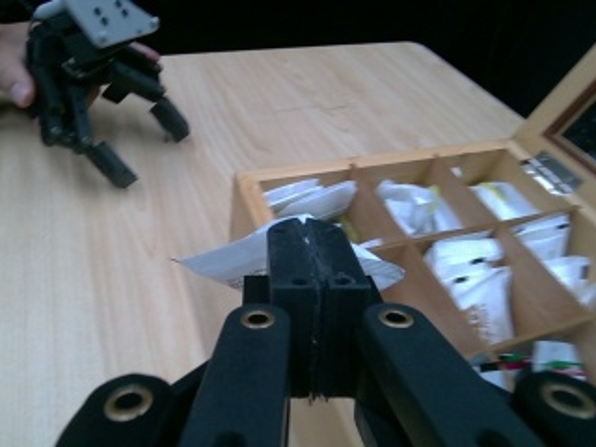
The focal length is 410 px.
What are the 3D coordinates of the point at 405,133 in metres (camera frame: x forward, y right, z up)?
(0.461, 0.118, 0.101)

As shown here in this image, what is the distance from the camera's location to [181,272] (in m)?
0.28

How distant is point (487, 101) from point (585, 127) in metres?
0.26

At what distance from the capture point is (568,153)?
30.5cm

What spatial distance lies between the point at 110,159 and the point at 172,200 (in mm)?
58

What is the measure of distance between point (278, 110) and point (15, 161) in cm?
26.3

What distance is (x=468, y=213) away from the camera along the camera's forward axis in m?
0.28

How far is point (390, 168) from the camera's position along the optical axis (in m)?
0.29

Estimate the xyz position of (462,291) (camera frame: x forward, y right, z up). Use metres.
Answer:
(0.235, 0.092, -0.038)

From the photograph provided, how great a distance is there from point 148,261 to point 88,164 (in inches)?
4.94

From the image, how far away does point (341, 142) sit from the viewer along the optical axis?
16.92 inches

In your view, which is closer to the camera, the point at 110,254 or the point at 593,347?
the point at 593,347

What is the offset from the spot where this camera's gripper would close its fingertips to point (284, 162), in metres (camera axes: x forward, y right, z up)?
(0.277, -0.015, 0.065)

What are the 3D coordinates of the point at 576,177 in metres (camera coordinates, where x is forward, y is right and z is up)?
(0.299, 0.196, 0.032)

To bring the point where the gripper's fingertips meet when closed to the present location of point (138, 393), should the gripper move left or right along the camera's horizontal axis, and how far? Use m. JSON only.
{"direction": "left", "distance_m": 0.023}

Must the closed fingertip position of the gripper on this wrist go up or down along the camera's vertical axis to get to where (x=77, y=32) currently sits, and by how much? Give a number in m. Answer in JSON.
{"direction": "up", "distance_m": 0.144}

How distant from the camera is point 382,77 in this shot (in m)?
0.55

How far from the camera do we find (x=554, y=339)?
21.5cm

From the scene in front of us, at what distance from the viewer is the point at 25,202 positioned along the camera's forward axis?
0.31 metres

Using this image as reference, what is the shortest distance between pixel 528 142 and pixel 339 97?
228mm

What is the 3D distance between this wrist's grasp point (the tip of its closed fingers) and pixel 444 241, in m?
0.16

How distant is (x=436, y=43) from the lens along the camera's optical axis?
4.971 ft

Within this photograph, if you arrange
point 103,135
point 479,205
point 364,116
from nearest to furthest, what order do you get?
point 479,205
point 103,135
point 364,116

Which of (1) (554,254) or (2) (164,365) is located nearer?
(2) (164,365)

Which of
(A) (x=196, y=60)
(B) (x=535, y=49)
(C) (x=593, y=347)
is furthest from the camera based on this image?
(B) (x=535, y=49)

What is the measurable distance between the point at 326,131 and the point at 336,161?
6.62 inches

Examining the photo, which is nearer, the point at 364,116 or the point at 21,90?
the point at 21,90
